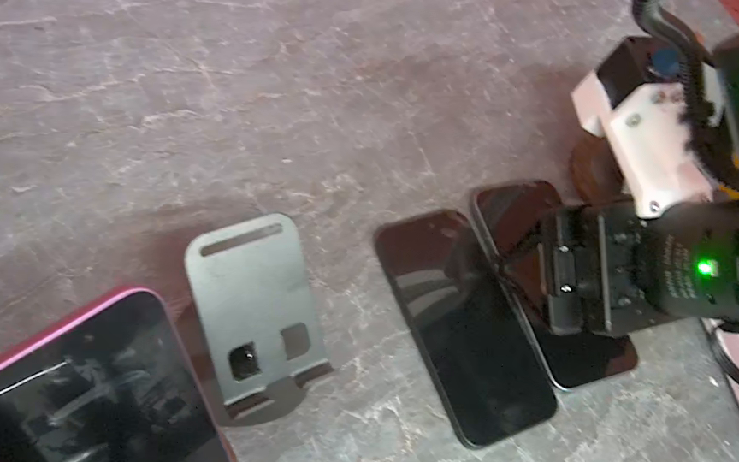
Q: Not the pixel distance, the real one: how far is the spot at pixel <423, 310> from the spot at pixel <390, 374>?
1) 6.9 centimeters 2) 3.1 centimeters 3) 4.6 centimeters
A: 3
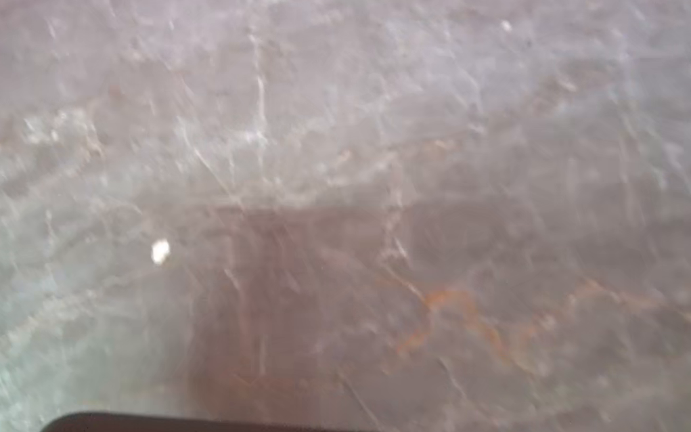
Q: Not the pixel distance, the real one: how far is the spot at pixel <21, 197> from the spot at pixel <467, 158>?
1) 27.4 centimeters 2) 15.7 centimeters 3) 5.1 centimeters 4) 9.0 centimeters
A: 2
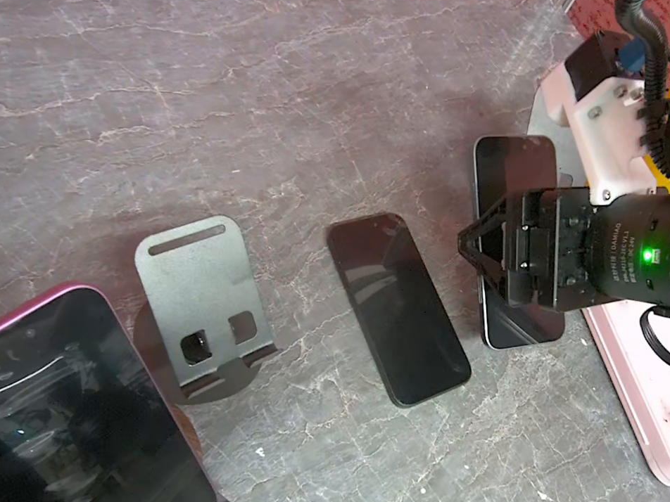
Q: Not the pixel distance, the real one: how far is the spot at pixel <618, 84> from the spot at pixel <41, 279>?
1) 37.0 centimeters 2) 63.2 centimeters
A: 1
